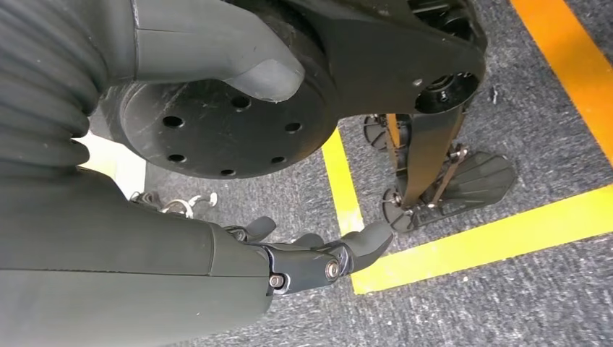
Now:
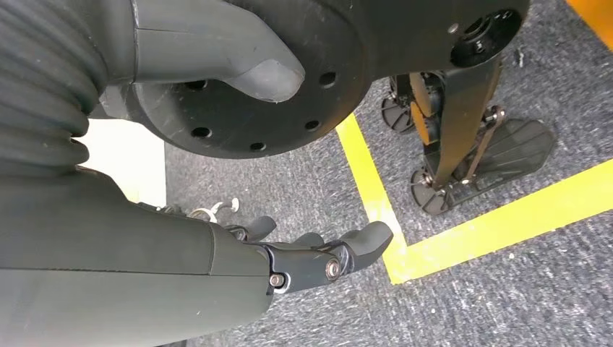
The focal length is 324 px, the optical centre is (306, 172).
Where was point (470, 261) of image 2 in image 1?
[428, 279]
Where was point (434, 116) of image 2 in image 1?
[403, 147]
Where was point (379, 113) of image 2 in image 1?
[361, 128]
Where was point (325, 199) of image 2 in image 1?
[301, 205]
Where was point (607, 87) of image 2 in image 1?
[565, 133]
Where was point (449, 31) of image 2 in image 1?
[415, 83]
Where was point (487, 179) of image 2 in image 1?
[452, 205]
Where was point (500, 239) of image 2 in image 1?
[457, 262]
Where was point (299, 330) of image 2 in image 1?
[262, 328]
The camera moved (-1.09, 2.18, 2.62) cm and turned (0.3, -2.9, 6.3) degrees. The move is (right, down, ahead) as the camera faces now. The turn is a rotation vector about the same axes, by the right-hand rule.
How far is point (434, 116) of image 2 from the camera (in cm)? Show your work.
Same point in image 1: (403, 147)
Lens distortion: small
Without the rotation = (403, 147) rotated by (-0.3, 2.9, -6.3) degrees = (418, 137)
Disparity in y = 137 - 116 = 21 px
Pixels from centre = 137 - 172 = -35 px
Depth = (focal length * move down - pixels from centre * move ahead) / disparity = (324 * 2.18 - (-35) * 2.62) / 21 = (706.32 - (-91.7)) / 21 = 798.02 / 21 = 38.0 cm
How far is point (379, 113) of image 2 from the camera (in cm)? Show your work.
Same point in image 1: (361, 128)
Lens distortion: small
Without the rotation = (361, 128) rotated by (-0.3, 2.9, -6.3) degrees = (373, 123)
Disparity in y = 123 - 113 = 10 px
Pixels from centre = 123 - 172 = -49 px
Depth = (focal length * move down - pixels from centre * move ahead) / disparity = (324 * 2.18 - (-49) * 2.62) / 10 = (706.32 - (-128.38)) / 10 = 834.7 / 10 = 83.5 cm
